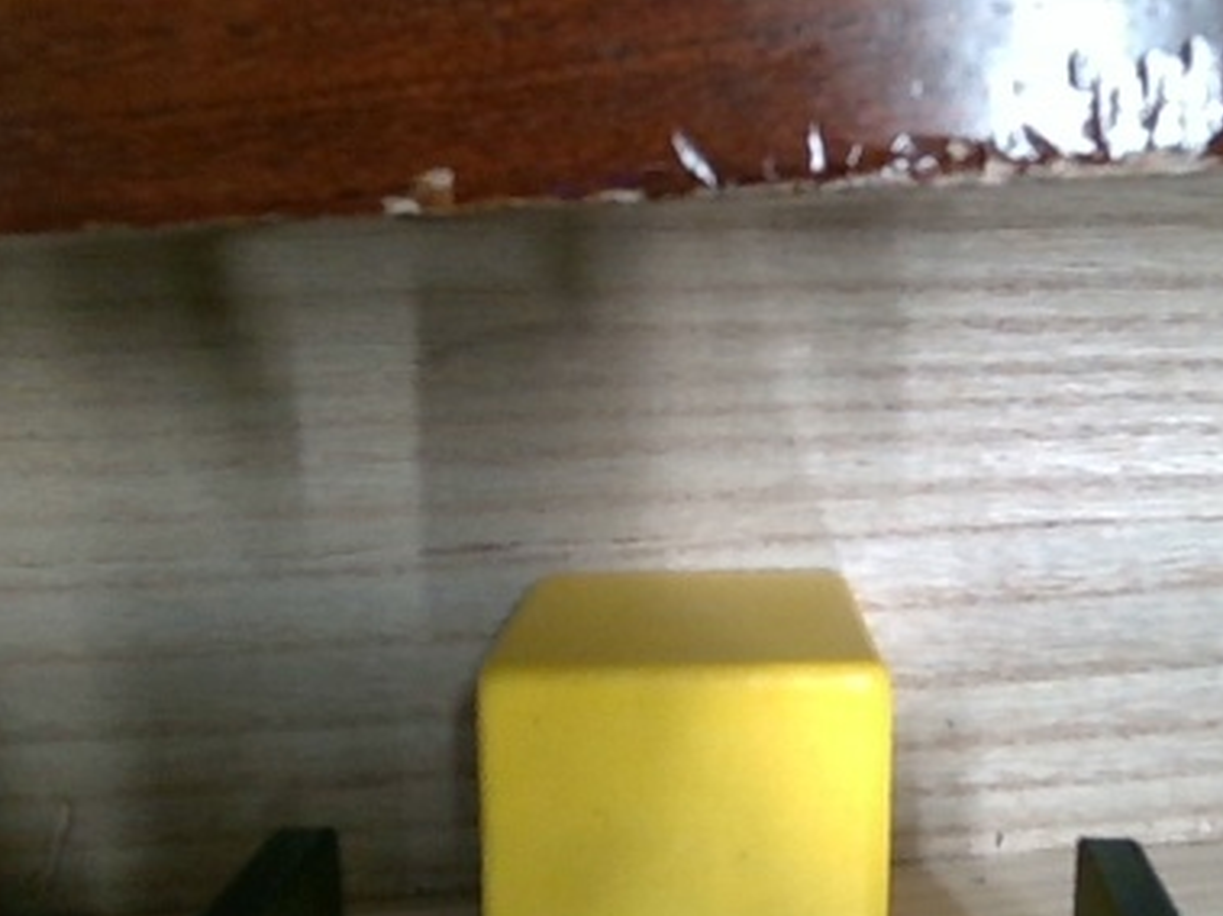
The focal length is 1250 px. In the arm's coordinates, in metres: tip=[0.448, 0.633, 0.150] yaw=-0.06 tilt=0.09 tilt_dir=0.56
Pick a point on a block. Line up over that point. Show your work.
Block: pixel (688, 814)
Going straight down, the gripper lands at: (719, 868)
Offset right in the image ~ -0.004 m
Offset up in the image ~ 0.012 m
Image right, in the arm's axes = (cos(yaw), sin(yaw)) = (cos(-0.06), sin(-0.06)) = (0.998, -0.060)
Image up, in the arm's axes = (-sin(yaw), cos(yaw)) = (0.060, 0.998)
Move = offset right * image right + offset up * image up = -0.004 * (0.998, -0.060) + 0.012 * (0.060, 0.998) = (-0.003, 0.012) m
Target = tip + move = (0.448, 0.633) + (-0.003, 0.012) = (0.445, 0.645) m
Length of the move = sqrt((-0.003)**2 + 0.012**2) = 0.012 m
Already lined up (within 0.02 m)? 0.012 < 0.02, so yes
